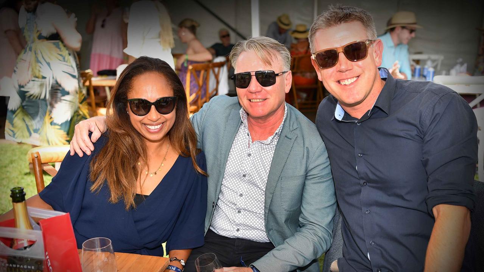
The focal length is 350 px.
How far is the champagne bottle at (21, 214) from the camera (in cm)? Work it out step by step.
Opposite edges: (20, 186), (23, 249)
Real size ~ 21.0 cm
Size in pixels = sqrt((23 - 20)**2 + (249 - 186)**2) = 63 px
Distance = focal length * real size / size in pixels = 350 * 21.0 / 63 = 116.7 cm
